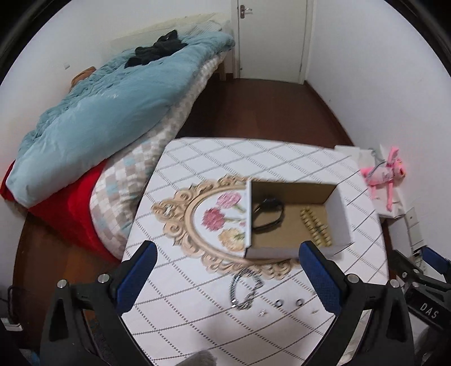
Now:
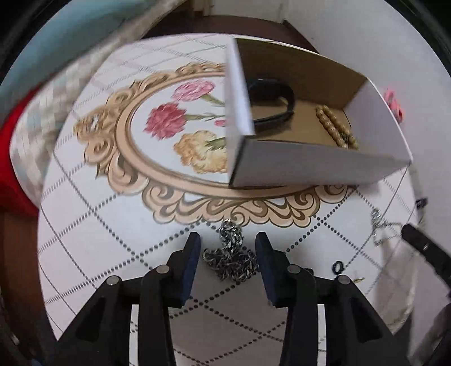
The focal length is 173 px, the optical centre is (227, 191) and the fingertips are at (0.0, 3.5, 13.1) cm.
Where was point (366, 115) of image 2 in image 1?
[334, 211]
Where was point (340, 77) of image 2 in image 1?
[317, 189]
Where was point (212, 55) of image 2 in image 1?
[240, 166]
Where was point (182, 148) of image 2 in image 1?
[222, 238]
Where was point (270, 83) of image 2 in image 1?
[270, 201]
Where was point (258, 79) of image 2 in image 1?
[263, 200]
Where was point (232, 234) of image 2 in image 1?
[243, 280]
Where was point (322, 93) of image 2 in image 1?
[306, 199]
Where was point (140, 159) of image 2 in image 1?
[199, 240]
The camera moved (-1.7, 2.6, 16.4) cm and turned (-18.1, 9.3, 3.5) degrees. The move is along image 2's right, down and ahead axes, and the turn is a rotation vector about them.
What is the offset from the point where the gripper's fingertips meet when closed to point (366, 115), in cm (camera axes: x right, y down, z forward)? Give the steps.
In image 1: (334, 211)
Lens distortion: too large to triangulate
Depth ≈ 14.6 cm
Right of the camera ≈ 17.3 cm
Down from the camera ≈ -9.4 cm
Offset = (right, down, depth) - fingertips = (17.3, -9.4, 14.6) - (0.0, 3.5, 13.1) = (17.3, -12.9, 1.5) cm
Is that point where the fingertips would close? no
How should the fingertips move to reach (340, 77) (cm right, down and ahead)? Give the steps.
In image 1: (317, 189)
Lens distortion: too large to triangulate
Depth ≈ 13.6 cm
Right of the camera ≈ 13.2 cm
Down from the camera ≈ -13.3 cm
Offset = (right, down, depth) - fingertips = (13.2, -13.3, 13.6) - (0.0, 3.5, 13.1) = (13.2, -16.8, 0.5) cm
Is that point where the fingertips would close? no
